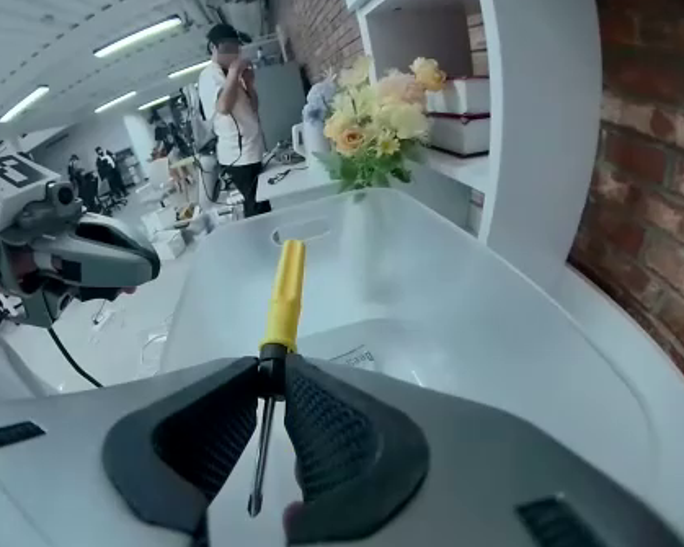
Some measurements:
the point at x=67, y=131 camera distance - 219.4 centimetres
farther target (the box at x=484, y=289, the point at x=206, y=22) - The point at x=206, y=22
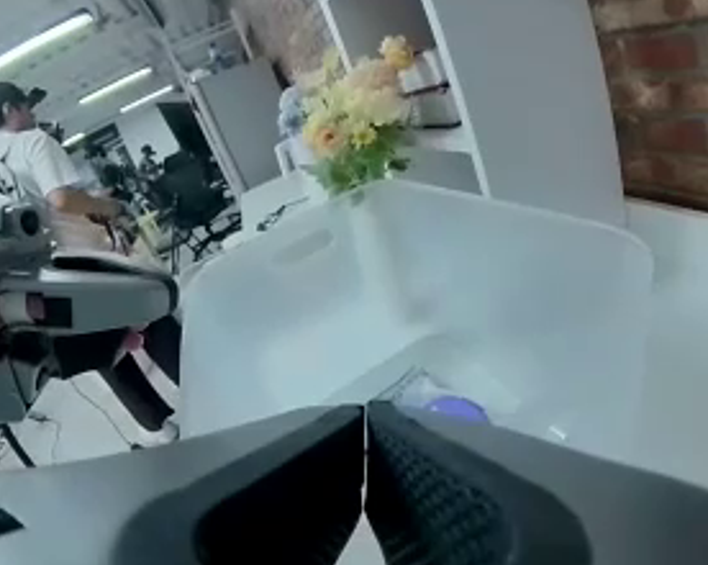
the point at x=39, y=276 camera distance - 19.9 centimetres
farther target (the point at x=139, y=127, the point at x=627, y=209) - The point at x=139, y=127
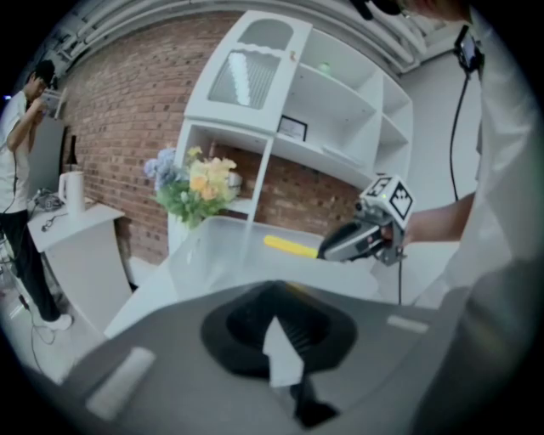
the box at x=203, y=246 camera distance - 28.8 centimetres
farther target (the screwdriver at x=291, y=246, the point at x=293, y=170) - The point at x=293, y=170
